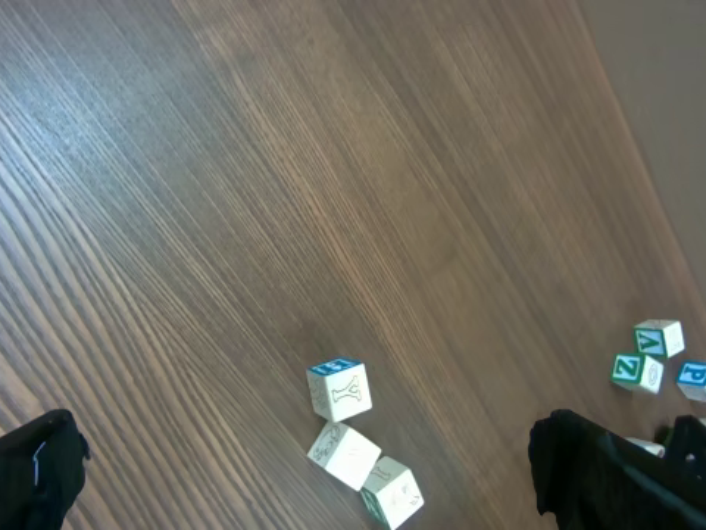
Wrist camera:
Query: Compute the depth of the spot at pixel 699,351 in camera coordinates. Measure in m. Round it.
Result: Estimated at 0.57 metres.
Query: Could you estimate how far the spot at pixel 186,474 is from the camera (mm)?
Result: Roughly 278 millimetres from the viewpoint.
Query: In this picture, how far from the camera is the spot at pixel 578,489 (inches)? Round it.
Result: The spot at pixel 578,489 sits about 3 inches away.
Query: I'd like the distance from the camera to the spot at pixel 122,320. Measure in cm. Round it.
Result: The spot at pixel 122,320 sits about 26 centimetres away.
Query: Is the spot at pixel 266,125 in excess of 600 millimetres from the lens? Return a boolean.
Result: False
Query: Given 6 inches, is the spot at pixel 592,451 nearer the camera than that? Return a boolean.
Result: True
